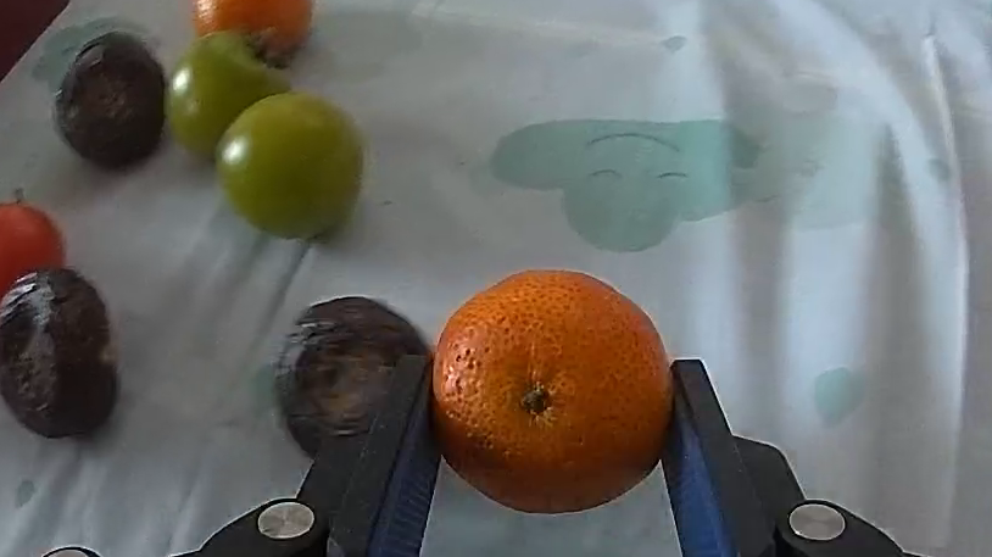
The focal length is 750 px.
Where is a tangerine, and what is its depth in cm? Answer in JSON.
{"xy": [551, 389], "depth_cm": 10.1}
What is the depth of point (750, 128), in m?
0.20
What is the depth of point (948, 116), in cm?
19.9
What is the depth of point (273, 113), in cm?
17.0
